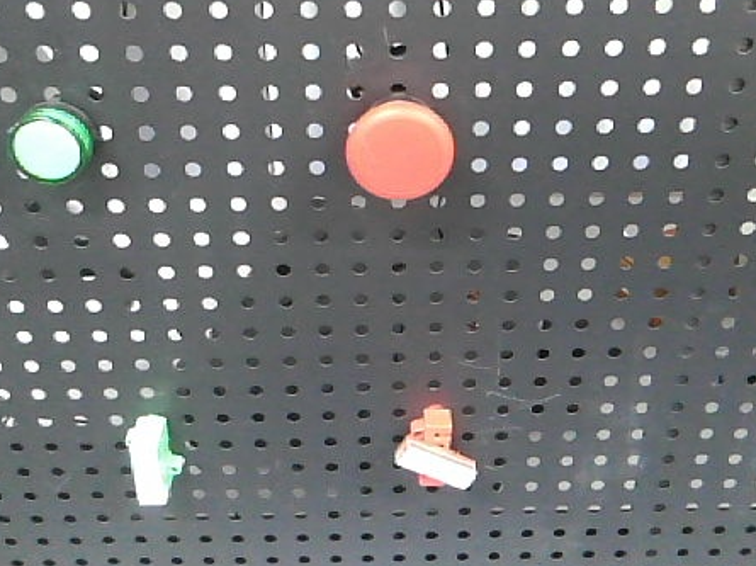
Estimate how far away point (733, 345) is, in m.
0.37
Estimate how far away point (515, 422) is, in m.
0.39
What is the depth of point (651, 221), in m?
0.34
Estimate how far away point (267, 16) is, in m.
0.30
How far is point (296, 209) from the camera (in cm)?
33.3
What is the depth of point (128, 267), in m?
0.34
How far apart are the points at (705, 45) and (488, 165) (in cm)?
9.2
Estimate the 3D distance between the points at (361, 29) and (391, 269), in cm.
10.3
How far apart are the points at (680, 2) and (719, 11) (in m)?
0.02
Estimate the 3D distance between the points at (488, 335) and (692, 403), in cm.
10.5
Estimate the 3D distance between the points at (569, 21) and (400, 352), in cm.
16.0
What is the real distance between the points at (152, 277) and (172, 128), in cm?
6.9
